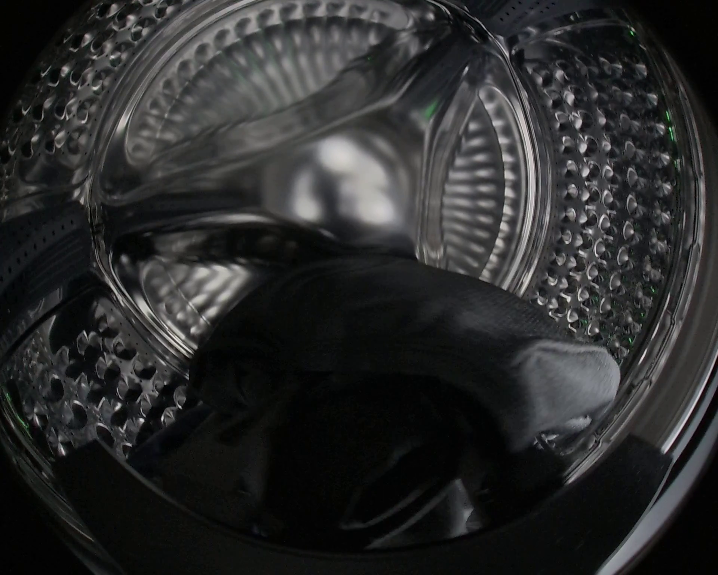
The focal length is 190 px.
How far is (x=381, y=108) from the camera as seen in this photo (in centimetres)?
8.8
